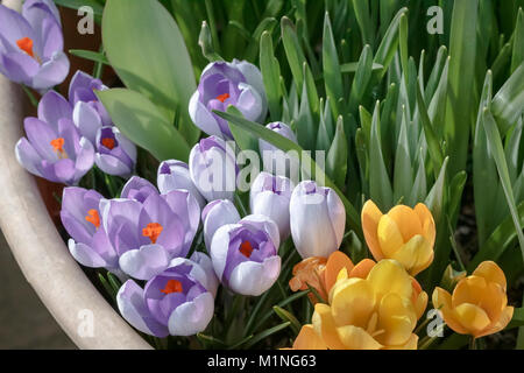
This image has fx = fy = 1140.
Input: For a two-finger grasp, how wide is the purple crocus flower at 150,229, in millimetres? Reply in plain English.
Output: Probably around 50 mm.
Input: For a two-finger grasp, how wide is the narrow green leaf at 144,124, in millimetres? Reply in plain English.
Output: Probably around 24 mm.
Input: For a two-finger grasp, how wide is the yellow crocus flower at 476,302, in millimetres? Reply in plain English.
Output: Probably around 36 mm.
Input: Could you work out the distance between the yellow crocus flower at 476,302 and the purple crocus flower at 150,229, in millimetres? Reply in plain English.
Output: Straight line: 176 mm.
